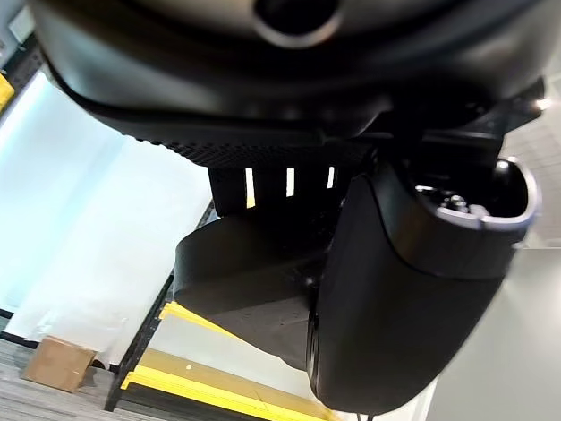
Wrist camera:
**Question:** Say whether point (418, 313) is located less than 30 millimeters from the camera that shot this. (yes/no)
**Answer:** No

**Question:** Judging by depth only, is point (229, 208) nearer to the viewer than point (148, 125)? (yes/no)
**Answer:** No

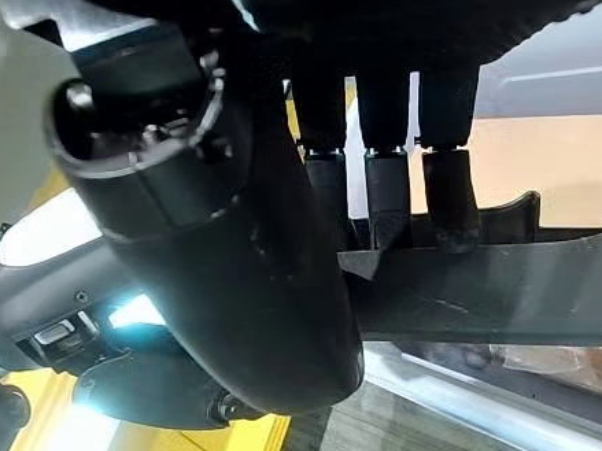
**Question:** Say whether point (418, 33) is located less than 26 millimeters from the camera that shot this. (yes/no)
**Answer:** No

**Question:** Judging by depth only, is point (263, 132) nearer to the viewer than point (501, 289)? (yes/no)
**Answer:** Yes

